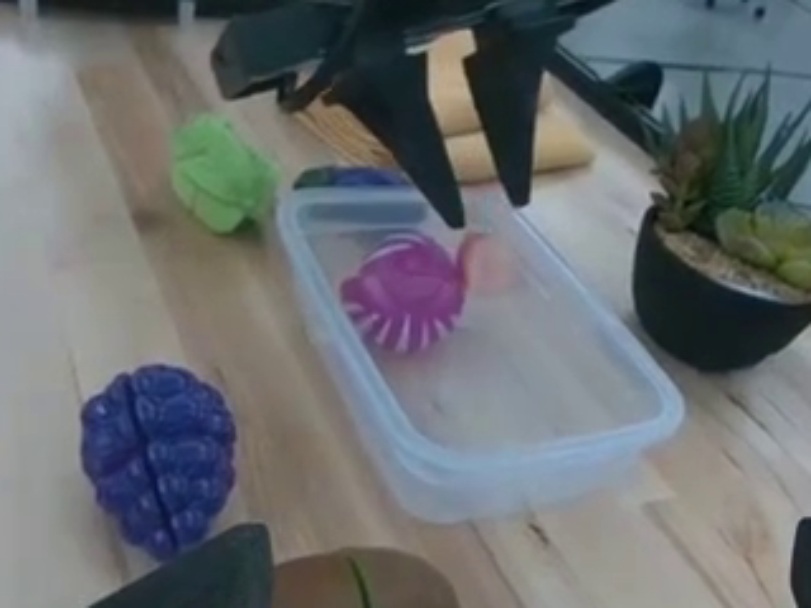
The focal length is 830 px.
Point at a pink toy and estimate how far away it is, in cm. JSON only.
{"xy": [406, 290], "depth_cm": 35.5}
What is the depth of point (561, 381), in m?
0.37
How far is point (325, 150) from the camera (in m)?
0.52
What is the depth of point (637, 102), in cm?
68.7
